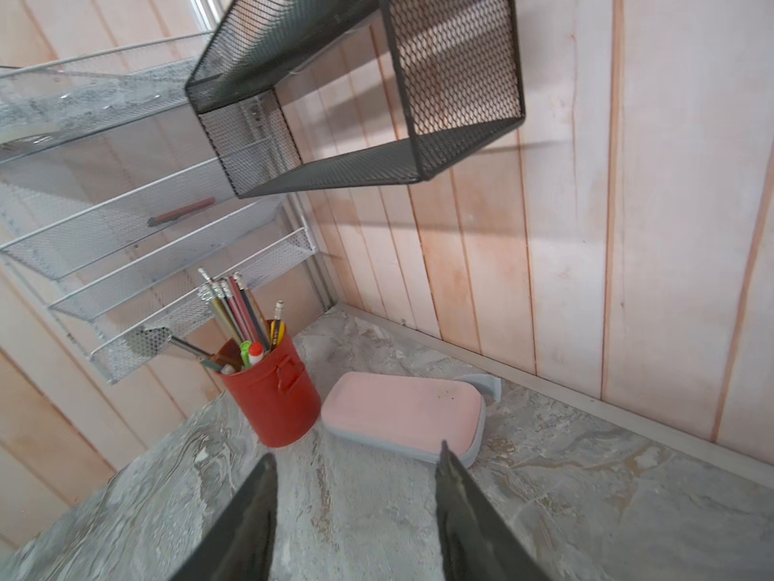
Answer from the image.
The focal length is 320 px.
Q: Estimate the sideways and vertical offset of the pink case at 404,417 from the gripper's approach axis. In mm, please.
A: 43 to the right; 168 down
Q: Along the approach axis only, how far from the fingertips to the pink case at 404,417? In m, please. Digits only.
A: 0.175
